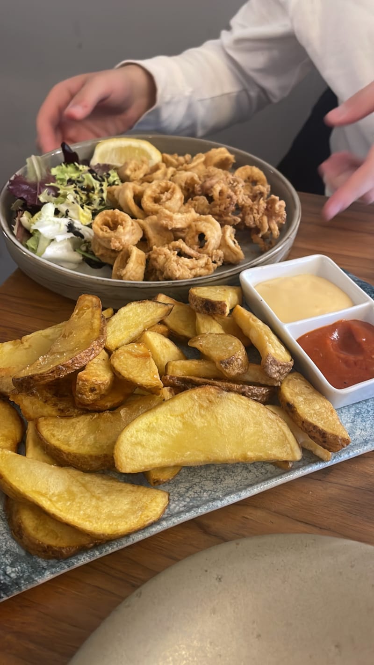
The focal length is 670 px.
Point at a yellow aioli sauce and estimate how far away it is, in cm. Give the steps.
Location: (302, 296)
Edges: (260, 294), (351, 300)
Apparent size = sqrt((351 - 260)^2 + (300 - 294)^2) = 91 px
Physical size ≈ 5.9 cm
Distance = focal length * physical size / apparent size = 670 * 5.9 / 91 = 43.4 cm
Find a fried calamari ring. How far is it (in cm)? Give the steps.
Location: (180, 263)
Edges: (148, 263), (222, 261)
Apparent size = sqrt((222 - 148)^2 + (263 - 261)^2) = 74 px
Physical size ≈ 4.9 cm
Distance = focal length * physical size / apparent size = 670 * 4.9 / 74 = 44.4 cm
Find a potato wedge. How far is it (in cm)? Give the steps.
Location: (203, 432)
Edges: (118, 438), (287, 426)
Apparent size = sqrt((287 - 118)^2 + (438 - 426)^2) = 169 px
Physical size ≈ 8.6 cm
Distance = focal length * physical size / apparent size = 670 * 8.6 / 169 = 34.1 cm
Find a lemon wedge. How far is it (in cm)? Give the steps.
Location: (124, 151)
Edges: (94, 152), (159, 151)
Apparent size = sqrt((159 - 94)^2 + (152 - 151)^2) = 65 px
Physical size ≈ 5.3 cm
Distance = focal length * physical size / apparent size = 670 * 5.3 / 65 = 54.6 cm
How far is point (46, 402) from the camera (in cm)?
35.6
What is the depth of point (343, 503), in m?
0.344
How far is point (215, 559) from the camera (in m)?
0.295
